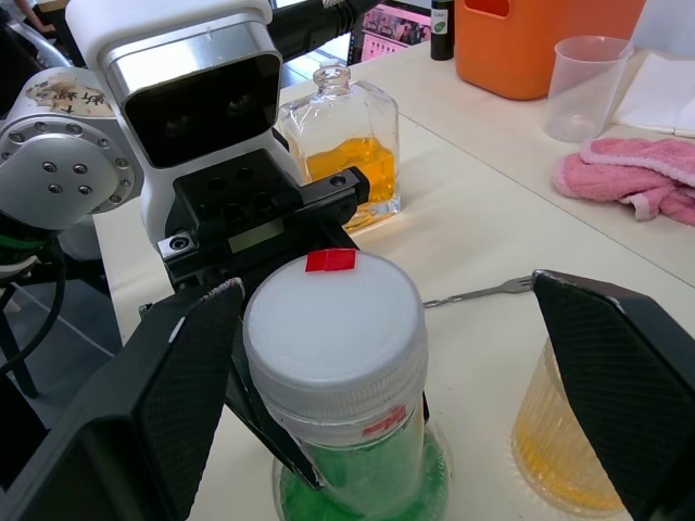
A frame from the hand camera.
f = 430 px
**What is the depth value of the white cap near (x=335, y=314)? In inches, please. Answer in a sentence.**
The camera is separated from the white cap near (x=335, y=314) by 3.5 inches.

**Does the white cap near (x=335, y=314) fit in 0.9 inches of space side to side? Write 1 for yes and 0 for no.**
0

